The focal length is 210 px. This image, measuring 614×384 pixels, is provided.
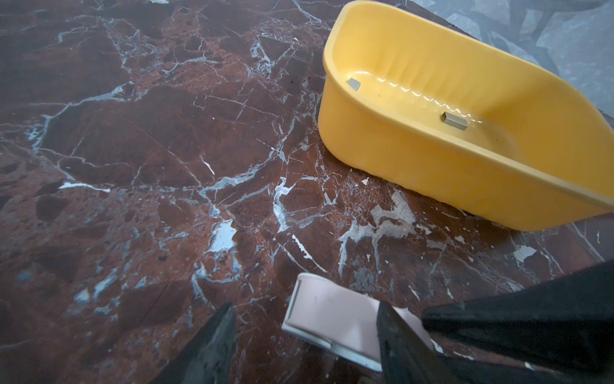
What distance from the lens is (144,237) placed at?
0.129 meters

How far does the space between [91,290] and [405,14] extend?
12.13 inches

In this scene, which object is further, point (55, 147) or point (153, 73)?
point (153, 73)

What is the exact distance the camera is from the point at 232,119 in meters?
0.188

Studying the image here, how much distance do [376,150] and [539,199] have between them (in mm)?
114

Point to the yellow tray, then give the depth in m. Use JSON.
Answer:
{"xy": [398, 146], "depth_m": 0.145}

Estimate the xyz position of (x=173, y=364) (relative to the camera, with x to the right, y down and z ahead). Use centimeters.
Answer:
(-3.9, 4.7, 6.2)

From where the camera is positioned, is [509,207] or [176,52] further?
[176,52]

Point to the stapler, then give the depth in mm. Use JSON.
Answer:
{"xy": [332, 316], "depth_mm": 104}

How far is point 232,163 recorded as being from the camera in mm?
166

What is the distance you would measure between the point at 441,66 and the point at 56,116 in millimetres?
344

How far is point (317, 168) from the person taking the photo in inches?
7.11

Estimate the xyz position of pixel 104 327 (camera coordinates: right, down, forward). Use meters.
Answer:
(-0.099, 0.063, 0.106)

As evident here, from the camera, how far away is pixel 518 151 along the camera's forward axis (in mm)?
237

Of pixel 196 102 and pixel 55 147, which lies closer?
pixel 55 147

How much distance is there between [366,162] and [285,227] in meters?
0.078

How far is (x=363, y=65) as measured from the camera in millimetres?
245

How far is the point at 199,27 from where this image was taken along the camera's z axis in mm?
244

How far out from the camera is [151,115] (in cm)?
17.3
